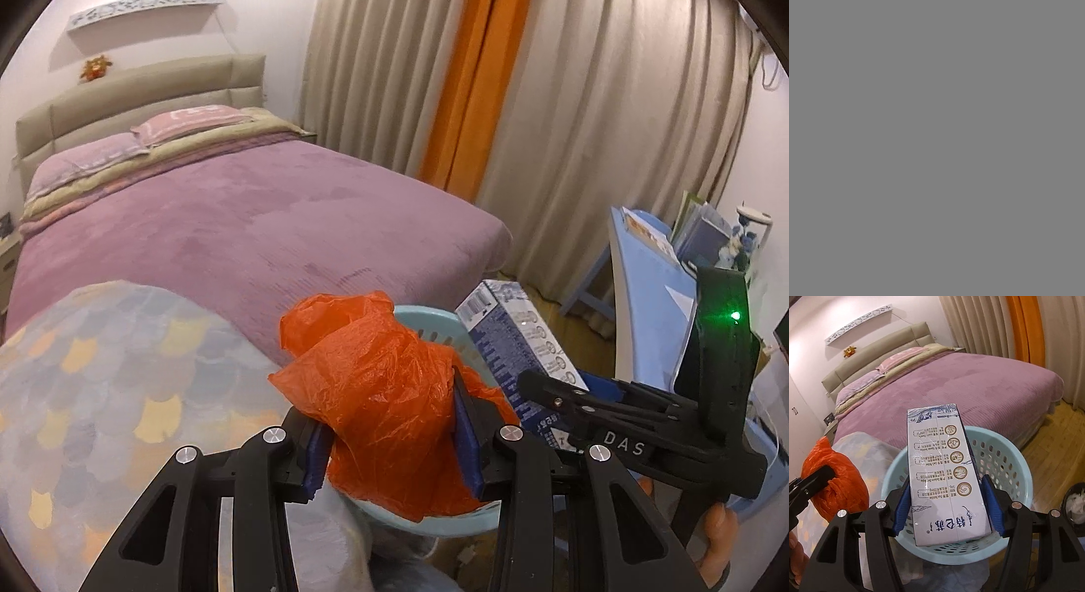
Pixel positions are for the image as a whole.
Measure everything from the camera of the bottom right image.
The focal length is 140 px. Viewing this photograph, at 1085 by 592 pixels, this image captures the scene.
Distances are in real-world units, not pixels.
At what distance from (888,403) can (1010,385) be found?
893 mm

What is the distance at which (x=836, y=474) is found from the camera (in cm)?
11.4

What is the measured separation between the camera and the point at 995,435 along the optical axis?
0.886 feet

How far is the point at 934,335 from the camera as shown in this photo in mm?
1978

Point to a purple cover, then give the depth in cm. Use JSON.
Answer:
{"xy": [973, 387], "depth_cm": 76.7}

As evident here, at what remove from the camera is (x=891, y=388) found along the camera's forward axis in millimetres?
1322

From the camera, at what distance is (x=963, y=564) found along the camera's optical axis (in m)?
0.135

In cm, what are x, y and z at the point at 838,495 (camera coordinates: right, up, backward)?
(-9.0, -4.5, -9.8)

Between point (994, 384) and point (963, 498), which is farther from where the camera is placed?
point (994, 384)

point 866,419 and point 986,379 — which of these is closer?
point 986,379

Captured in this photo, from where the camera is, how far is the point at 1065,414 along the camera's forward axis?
96.9cm

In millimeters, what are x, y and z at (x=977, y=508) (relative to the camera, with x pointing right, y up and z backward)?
(29, -47, -91)

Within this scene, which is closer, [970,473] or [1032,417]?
[970,473]

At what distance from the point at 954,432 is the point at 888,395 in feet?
4.077

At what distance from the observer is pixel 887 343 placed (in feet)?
5.434

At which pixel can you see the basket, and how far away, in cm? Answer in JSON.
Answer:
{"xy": [1007, 460], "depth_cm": 25.7}

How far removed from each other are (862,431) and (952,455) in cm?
96.2

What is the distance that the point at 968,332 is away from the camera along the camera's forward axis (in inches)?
66.39

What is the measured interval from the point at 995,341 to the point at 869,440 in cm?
197.1
